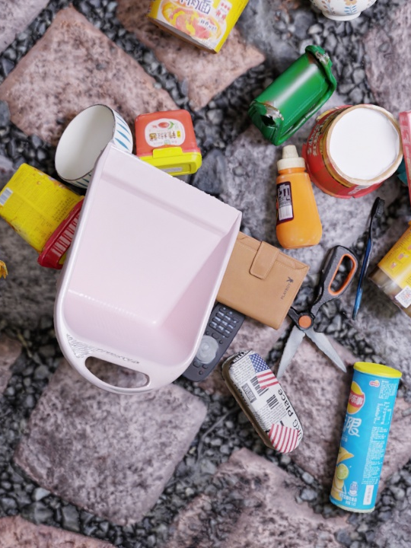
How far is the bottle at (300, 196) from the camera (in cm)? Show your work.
Edges: (295, 145), (295, 248)
Actual size ≈ 14.9 cm
Size in the image = 248 - 145 = 103 px
Focal length ≈ 700 px
Distance = focal length * actual size / size in the image = 700 * 14.9 / 103 = 101.3 cm
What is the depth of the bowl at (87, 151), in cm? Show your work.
Edges: (56, 171), (123, 118)
Actual size ≈ 11.8 cm
Size in the image = sqrt((123 - 56)^2 + (171 - 118)^2) = 85 px
Distance = focal length * actual size / size in the image = 700 * 11.8 / 85 = 97.2 cm
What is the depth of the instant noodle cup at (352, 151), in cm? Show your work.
Edges: (301, 152), (402, 152)
Actual size ≈ 14.3 cm
Size in the image = 402 - 301 = 101 px
Distance = focal length * actual size / size in the image = 700 * 14.3 / 101 = 99.1 cm
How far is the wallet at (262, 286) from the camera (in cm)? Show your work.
Edges: (227, 265), (294, 298)
Actual size ≈ 10.9 cm
Size in the image = sqrt((294 - 227)^2 + (298 - 265)^2) = 75 px
Distance = focal length * actual size / size in the image = 700 * 10.9 / 75 = 101.7 cm
